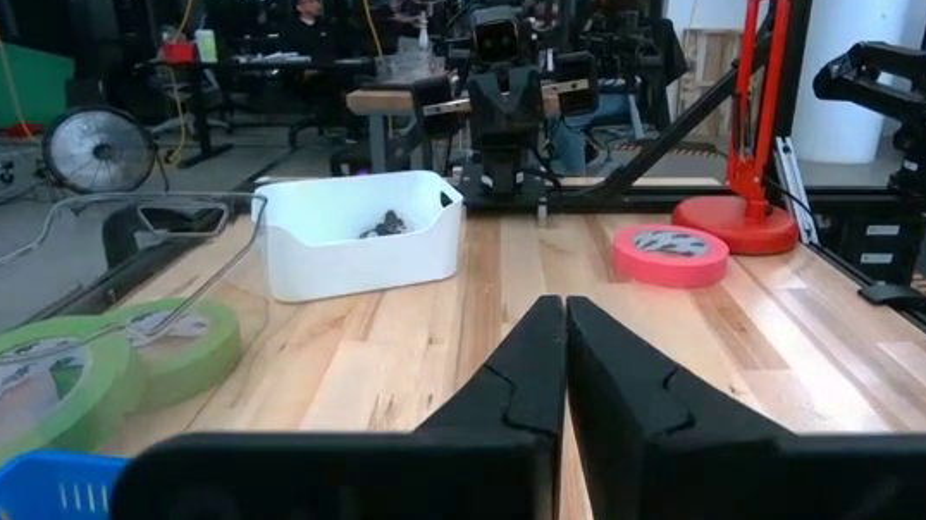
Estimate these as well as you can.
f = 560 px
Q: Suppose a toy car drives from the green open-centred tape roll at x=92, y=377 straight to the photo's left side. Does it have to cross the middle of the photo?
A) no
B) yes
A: A) no
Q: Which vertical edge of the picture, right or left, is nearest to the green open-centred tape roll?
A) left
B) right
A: A) left
